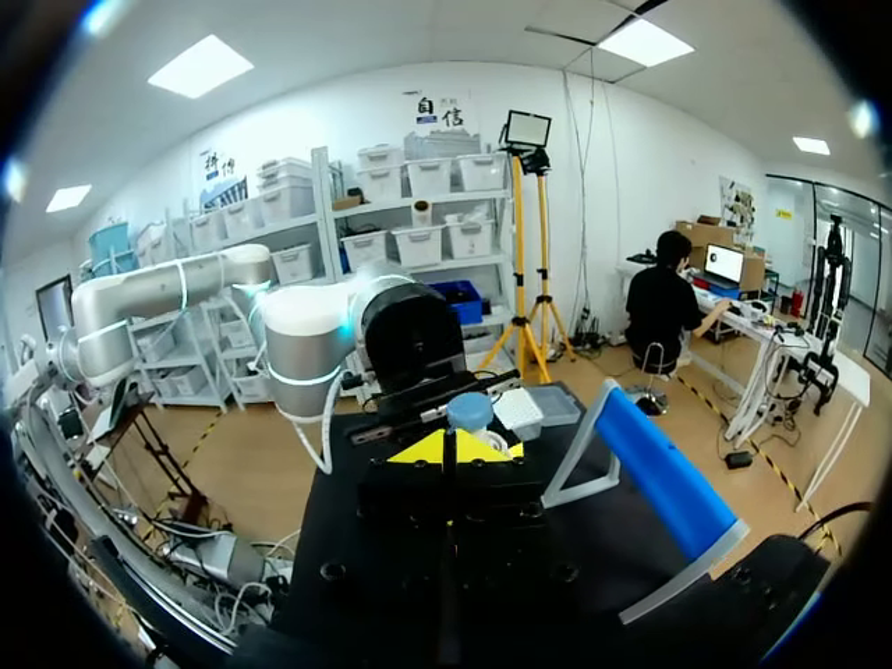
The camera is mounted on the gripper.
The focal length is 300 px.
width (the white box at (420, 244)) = 0.25 m
